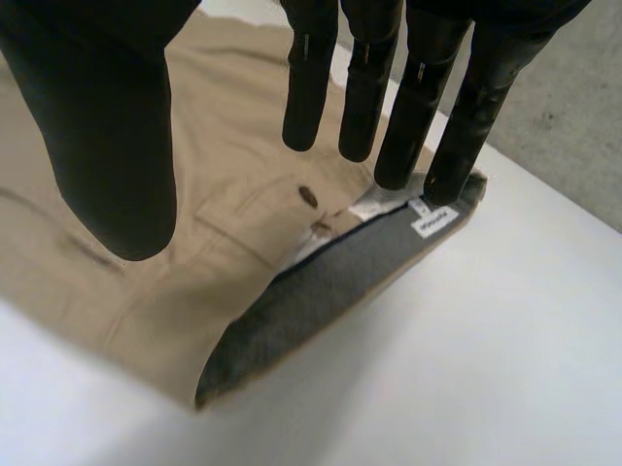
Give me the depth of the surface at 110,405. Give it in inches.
6.1 inches
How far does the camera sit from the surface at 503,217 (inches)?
16.3 inches
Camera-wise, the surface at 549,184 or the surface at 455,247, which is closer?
the surface at 455,247
